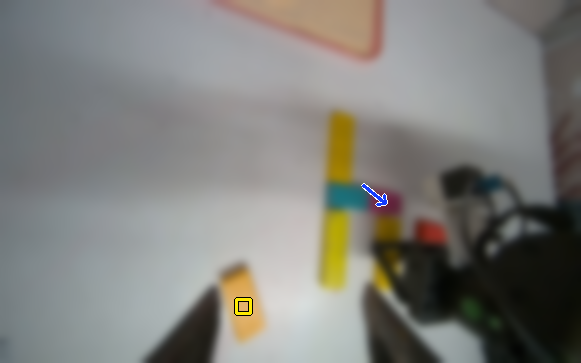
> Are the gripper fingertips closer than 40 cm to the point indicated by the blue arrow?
Yes
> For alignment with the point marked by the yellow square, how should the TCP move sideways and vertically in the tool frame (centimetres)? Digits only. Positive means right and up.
[-4.7, -11.8]
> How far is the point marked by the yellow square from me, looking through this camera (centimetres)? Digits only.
21.0
